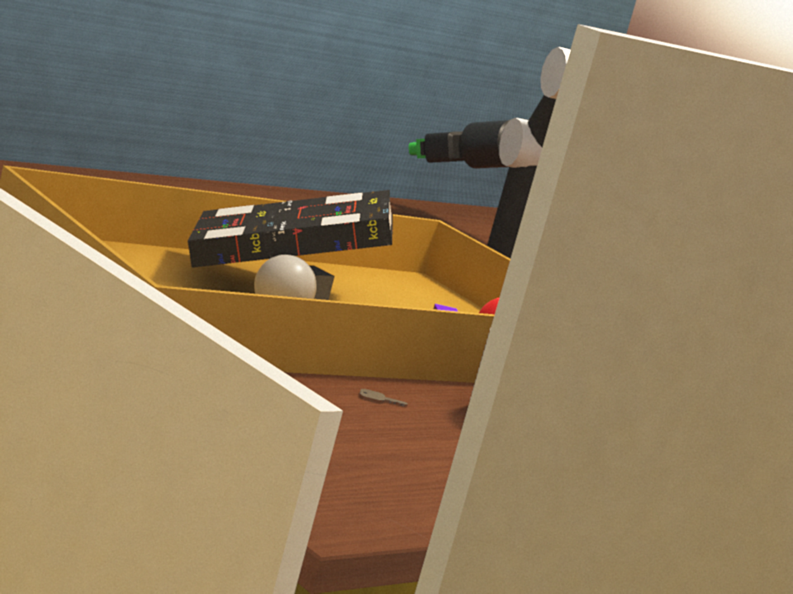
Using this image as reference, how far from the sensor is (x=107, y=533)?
1.326m

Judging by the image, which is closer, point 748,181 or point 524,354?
point 524,354

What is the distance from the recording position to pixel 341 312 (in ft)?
5.320

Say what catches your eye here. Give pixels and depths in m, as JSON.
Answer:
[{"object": "book", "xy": [292, 228], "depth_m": 1.785}, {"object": "key", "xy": [378, 398], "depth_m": 1.596}]

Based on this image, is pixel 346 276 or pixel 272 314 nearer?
pixel 272 314

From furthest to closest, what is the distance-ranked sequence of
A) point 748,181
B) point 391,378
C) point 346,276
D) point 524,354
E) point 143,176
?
point 143,176 → point 346,276 → point 391,378 → point 748,181 → point 524,354

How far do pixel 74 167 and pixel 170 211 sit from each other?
0.366 metres

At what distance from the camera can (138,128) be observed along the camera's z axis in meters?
2.298

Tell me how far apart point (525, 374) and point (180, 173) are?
137.3 cm

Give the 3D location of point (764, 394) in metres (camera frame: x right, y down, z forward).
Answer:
(0.280, 0.074, 1.262)

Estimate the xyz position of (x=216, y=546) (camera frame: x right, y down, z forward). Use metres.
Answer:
(-0.133, 0.184, 1.218)

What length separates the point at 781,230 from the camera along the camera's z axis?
3.936ft

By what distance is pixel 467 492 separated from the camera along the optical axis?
107.9 cm

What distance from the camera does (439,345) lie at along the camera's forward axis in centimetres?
170.3

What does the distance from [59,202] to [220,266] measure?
0.199 metres

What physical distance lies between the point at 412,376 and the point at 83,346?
1.431 ft

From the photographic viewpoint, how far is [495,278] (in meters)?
2.050

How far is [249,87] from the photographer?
2394mm
